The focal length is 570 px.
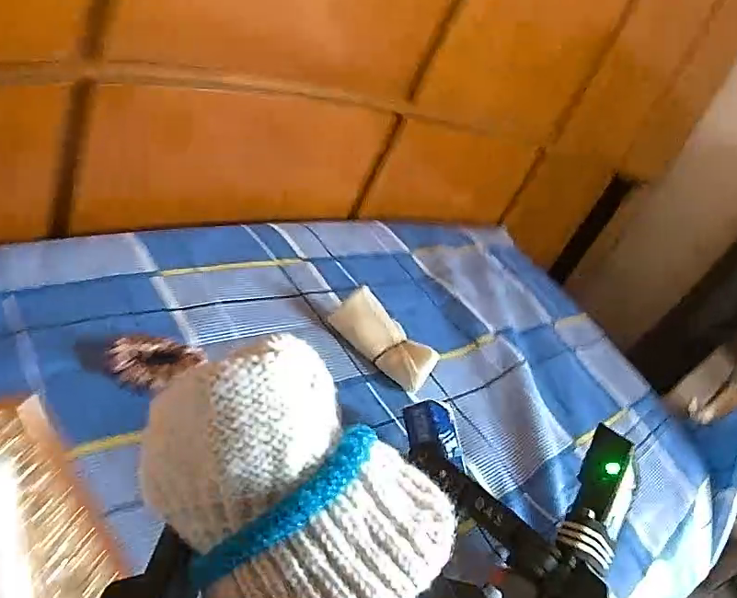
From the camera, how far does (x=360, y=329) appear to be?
1.641 ft

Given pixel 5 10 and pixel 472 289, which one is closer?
pixel 5 10

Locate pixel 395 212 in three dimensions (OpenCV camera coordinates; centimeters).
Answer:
(3.7, -11.8, 76.5)

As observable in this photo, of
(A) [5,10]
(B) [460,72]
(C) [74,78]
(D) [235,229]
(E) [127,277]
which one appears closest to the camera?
(A) [5,10]

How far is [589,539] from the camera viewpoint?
284mm

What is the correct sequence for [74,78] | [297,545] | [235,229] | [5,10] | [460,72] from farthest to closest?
[460,72] > [235,229] > [74,78] > [5,10] > [297,545]

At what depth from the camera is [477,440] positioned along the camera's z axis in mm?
479

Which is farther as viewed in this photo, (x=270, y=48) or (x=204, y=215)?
(x=204, y=215)

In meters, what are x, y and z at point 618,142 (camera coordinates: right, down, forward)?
(0.508, -0.327, 1.037)

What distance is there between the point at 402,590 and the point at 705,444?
83.7 centimetres

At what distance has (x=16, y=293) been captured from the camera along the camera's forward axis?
36.5 cm

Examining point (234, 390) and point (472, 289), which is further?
point (472, 289)

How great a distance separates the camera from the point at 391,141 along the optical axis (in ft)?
2.167

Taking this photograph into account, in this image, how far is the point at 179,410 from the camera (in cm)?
10.0

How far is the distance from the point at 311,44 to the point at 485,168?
0.403m

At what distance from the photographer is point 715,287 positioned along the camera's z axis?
4.124 ft

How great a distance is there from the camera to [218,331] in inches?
17.06

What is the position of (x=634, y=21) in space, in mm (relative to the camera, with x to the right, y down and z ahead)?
(444, -464, 776)

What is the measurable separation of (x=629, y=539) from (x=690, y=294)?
3.562ft

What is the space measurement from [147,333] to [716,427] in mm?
807

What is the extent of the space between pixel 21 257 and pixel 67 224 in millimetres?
70

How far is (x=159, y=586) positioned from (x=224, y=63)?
18.18 inches

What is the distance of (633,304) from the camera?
1.533 meters
